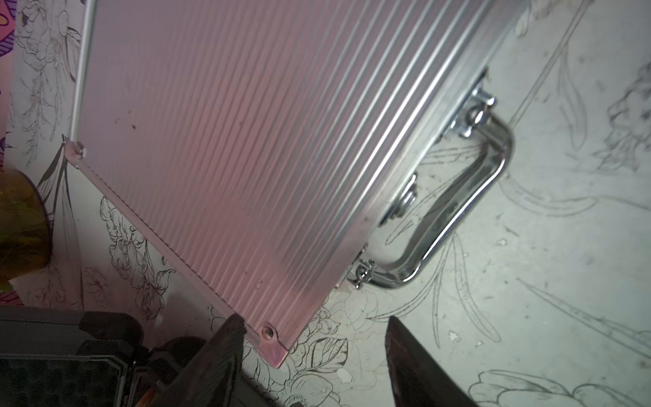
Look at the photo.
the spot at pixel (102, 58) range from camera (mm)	147
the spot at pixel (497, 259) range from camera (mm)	134
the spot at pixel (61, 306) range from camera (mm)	334
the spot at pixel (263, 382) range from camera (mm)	213
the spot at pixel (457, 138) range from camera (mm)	132
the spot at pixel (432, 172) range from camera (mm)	139
